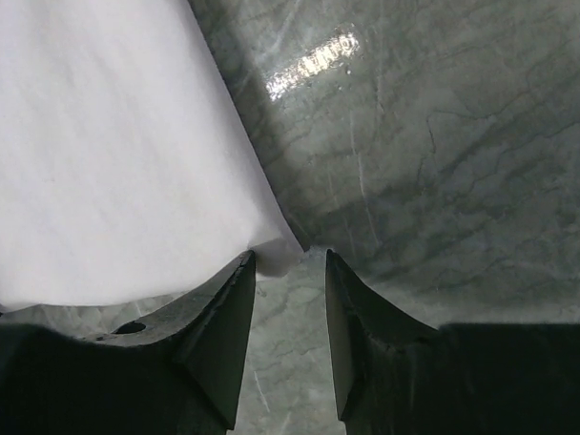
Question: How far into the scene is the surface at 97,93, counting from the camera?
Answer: 14.9 cm

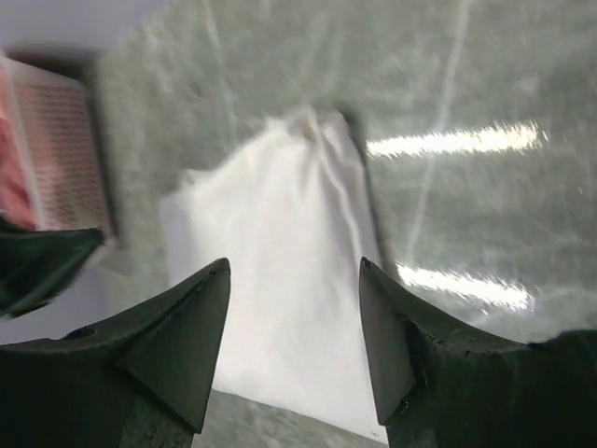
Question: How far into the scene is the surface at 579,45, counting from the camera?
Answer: 14.0 cm

